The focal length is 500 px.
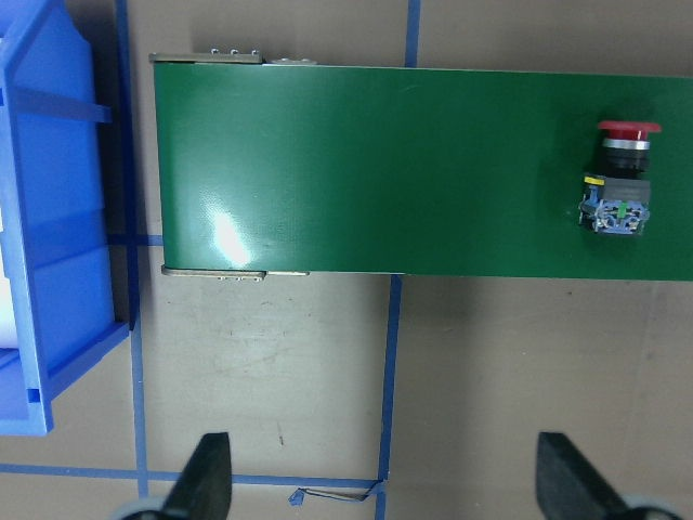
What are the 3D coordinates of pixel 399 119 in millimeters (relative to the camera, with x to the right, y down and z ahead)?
(36, -103, 362)

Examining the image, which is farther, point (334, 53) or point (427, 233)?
point (334, 53)

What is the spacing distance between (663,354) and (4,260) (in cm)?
54.6

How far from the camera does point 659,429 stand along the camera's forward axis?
1.612 ft

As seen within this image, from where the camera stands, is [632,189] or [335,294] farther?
[335,294]

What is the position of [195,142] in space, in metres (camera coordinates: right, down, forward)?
(-0.112, -0.087, 0.365)

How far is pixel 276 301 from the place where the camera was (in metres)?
0.463

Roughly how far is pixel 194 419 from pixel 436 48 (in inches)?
15.95

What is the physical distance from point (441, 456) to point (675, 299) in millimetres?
265

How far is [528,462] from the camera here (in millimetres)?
498

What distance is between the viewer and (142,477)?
50.1 cm

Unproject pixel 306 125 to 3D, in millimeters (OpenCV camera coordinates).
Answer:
(-31, -99, 363)

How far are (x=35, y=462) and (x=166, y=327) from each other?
0.200m

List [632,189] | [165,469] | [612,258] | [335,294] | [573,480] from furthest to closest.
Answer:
[165,469] > [335,294] > [612,258] > [632,189] > [573,480]

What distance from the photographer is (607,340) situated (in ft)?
1.546

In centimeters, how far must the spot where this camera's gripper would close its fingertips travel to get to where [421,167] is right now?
24.7

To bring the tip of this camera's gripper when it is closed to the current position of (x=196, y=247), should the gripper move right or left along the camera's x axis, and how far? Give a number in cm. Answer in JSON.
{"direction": "left", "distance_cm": 12.8}

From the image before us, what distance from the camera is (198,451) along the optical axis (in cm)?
13.2

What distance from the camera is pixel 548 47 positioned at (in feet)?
1.366

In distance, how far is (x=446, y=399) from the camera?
484 millimetres

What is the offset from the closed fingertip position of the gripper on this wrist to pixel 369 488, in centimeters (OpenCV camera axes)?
(0.8, 16.9, 34.3)

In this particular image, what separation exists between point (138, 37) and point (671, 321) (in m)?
0.536

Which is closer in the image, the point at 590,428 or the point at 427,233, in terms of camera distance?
the point at 427,233

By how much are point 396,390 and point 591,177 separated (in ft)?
0.837

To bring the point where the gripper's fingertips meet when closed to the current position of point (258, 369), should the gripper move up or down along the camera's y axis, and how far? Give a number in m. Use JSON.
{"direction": "down", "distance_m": 0.045}

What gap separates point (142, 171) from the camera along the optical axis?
0.437 meters

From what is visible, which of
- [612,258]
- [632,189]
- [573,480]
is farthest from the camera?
[612,258]
